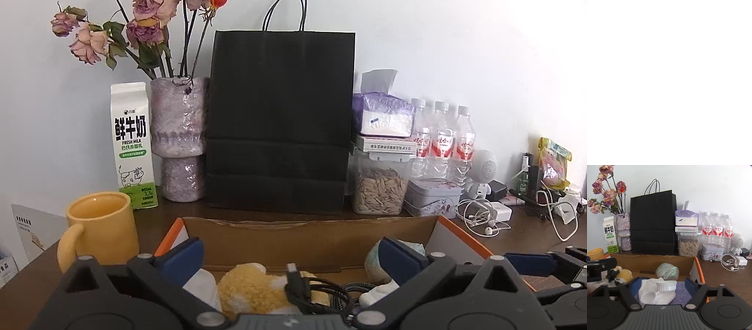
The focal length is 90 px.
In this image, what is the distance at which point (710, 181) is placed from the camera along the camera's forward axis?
40.8cm

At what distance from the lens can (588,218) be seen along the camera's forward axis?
0.71 metres

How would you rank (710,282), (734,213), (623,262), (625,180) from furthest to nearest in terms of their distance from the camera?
(625,180) > (734,213) > (623,262) > (710,282)

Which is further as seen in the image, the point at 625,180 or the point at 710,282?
the point at 625,180

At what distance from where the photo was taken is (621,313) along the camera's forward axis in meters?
0.04

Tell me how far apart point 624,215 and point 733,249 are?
65.2 centimetres

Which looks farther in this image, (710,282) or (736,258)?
(736,258)

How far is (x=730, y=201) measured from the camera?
1.358 ft

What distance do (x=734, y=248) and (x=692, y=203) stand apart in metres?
0.35

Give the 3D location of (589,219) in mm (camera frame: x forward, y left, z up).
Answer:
(717, 853, 333)

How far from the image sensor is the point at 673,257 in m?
0.29

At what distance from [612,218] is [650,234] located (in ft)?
0.92

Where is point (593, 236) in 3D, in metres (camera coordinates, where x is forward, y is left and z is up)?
(0.768, 0.816, 0.141)

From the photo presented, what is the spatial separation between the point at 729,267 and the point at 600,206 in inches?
29.74

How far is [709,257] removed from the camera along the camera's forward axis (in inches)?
16.15

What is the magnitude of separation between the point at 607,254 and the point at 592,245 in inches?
32.16

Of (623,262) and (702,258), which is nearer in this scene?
(623,262)

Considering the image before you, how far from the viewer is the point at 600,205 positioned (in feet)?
1.39

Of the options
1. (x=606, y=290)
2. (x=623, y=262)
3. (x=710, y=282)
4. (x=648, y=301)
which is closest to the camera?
(x=606, y=290)

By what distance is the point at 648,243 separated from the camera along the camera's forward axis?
0.50 meters

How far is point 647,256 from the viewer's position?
30.3 centimetres

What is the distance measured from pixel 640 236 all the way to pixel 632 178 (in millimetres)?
443

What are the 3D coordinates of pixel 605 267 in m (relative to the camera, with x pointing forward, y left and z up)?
(0.113, 0.093, -0.027)
